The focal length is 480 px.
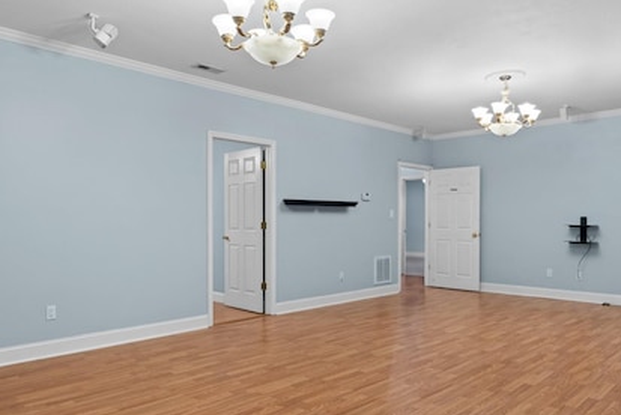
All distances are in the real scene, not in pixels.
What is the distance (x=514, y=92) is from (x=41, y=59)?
5149mm

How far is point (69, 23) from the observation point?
4070mm

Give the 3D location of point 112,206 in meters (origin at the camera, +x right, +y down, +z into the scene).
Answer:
(-1.97, -0.01, 4.89)

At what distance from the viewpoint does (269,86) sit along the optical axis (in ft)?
19.2

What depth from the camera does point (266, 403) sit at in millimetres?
3259

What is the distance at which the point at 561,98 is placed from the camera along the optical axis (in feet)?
20.1

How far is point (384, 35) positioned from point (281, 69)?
1428mm

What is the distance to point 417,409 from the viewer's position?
3.10m

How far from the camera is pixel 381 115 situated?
7.29m

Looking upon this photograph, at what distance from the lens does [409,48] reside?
4.40 metres

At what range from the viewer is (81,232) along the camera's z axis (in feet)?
15.4

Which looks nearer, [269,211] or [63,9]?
[63,9]

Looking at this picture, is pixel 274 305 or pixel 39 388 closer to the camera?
pixel 39 388

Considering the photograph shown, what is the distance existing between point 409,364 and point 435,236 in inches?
194

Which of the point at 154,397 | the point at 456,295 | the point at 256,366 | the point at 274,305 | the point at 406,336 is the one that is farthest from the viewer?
the point at 456,295

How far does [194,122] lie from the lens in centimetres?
556

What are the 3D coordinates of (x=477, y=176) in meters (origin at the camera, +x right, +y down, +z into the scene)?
(2.91, -0.53, 8.14)

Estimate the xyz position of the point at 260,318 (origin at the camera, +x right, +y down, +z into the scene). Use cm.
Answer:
(-62, 141, 611)

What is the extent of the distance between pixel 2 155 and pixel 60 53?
1091mm

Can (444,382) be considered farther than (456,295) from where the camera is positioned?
No

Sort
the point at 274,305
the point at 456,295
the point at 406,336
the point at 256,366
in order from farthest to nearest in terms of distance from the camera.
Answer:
the point at 456,295 > the point at 274,305 > the point at 406,336 > the point at 256,366

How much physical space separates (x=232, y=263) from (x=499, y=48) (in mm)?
4499

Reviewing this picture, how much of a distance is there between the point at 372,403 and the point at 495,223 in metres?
5.64
